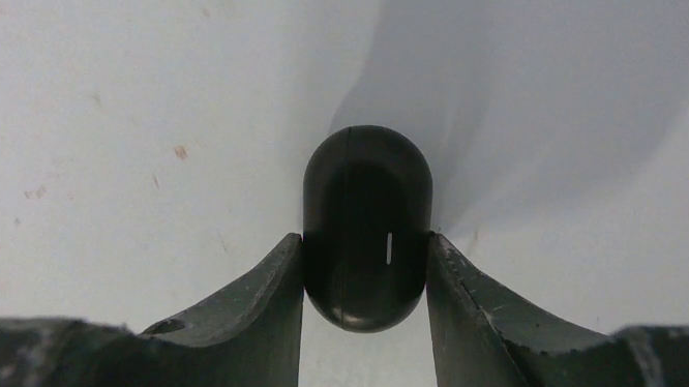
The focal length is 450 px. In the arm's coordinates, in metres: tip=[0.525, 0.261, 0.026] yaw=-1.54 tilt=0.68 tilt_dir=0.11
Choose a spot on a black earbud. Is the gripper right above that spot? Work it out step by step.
Black earbud: at (366, 175)
Spot straight below the gripper: (367, 243)
Offset right in the picture ~ 0.002 m
Offset up in the picture ~ 0.027 m
Picture right, in the arm's axes = (cos(yaw), sin(yaw)) = (cos(-1.54), sin(-1.54)) = (0.031, -1.000)
Picture up, in the arm's axes = (-sin(yaw), cos(yaw)) = (1.000, 0.031)
Move = offset right * picture right + offset up * picture up = 0.002 * (0.031, -1.000) + 0.027 * (1.000, 0.031) = (0.027, -0.001) m
New position = tip + move = (0.525, 0.261) + (0.027, -0.001) = (0.552, 0.260) m
Distance to move = sqrt(0.027**2 + (-0.001)**2) = 0.027 m
Lined up (within 0.02 m)? 0.027 >= 0.02, so no
